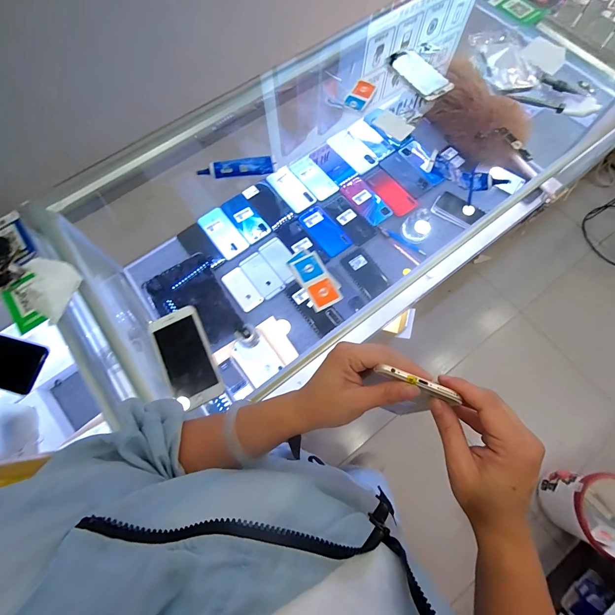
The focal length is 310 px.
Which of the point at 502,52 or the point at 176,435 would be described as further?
the point at 502,52

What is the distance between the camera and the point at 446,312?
1.42 m

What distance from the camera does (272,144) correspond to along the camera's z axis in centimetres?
186.6

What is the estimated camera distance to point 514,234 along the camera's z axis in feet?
4.54

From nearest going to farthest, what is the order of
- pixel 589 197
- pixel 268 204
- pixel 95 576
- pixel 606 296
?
pixel 95 576, pixel 268 204, pixel 606 296, pixel 589 197

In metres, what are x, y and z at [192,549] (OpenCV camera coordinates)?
(-0.062, 0.132, 0.168)

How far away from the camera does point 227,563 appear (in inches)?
6.41

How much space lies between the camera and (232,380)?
2.362 ft

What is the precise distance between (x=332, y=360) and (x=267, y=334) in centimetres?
49.4

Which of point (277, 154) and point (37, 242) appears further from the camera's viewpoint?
point (277, 154)

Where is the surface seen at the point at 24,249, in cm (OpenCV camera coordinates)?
(-48.7, -10.0, 53.4)

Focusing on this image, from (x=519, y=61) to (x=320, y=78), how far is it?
4.715 ft

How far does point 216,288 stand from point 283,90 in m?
1.45

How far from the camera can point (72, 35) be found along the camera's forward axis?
28.28 inches

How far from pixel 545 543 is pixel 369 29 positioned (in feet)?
8.38

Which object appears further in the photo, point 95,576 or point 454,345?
point 454,345

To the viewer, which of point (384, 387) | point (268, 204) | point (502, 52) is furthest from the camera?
point (268, 204)

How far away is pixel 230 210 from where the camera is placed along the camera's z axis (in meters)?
0.88

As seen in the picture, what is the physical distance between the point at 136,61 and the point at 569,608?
7.541 feet

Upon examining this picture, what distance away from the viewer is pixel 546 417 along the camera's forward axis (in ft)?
4.31

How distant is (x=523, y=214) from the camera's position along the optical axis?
869 mm

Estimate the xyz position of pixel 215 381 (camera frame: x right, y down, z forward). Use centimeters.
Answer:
(-13.8, 11.0, 46.2)

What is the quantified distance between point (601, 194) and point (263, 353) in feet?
6.37
